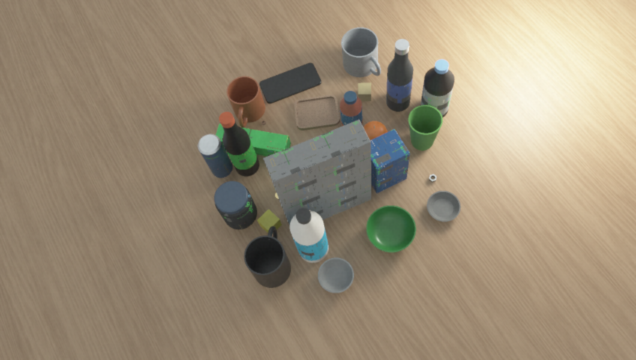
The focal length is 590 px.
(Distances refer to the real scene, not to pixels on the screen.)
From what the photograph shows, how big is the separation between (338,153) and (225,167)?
1.258ft

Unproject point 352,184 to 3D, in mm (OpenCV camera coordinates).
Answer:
(73, 9, 1260)

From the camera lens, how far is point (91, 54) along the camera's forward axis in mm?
1632

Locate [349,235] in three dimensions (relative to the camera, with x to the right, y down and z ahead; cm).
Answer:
(7.1, 12.6, 135.3)

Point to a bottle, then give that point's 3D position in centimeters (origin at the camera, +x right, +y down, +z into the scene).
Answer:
[238, 146], at (-17.5, -7.4, 130.5)

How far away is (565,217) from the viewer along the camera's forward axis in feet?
4.352

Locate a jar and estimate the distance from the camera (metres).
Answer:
(235, 205), 1.285 metres

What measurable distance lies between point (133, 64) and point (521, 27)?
40.95 inches

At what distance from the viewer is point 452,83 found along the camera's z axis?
4.405ft

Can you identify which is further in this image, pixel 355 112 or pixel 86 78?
pixel 86 78

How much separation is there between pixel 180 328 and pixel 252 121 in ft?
1.744

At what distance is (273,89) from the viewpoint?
1.524 metres

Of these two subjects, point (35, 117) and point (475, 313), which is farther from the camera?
point (35, 117)

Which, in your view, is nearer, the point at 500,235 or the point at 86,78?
the point at 500,235

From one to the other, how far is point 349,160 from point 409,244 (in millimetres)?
269

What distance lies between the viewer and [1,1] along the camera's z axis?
1742mm

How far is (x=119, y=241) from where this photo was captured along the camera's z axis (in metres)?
1.395

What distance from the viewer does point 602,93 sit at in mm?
1447

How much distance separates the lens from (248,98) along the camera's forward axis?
1524 mm

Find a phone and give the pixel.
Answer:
(290,82)
